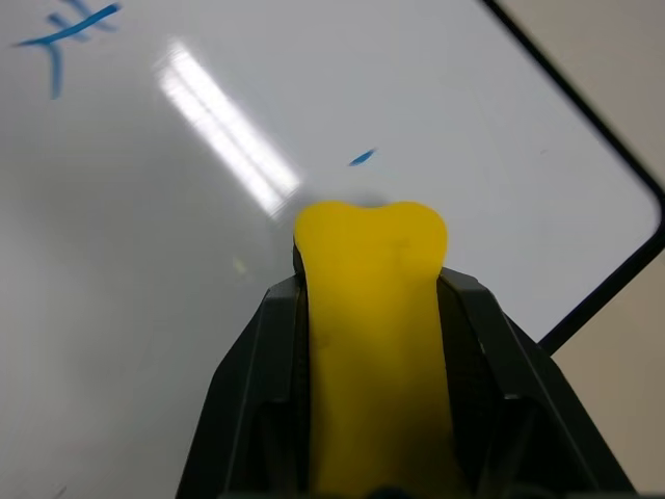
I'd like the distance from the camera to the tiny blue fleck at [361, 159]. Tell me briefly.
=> Close to 0.122 metres.
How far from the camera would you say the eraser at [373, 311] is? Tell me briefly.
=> 0.086 metres from the camera.
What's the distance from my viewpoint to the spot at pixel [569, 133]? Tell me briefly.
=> Close to 0.123 metres.
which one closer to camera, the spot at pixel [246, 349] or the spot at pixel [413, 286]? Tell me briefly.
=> The spot at pixel [246, 349].
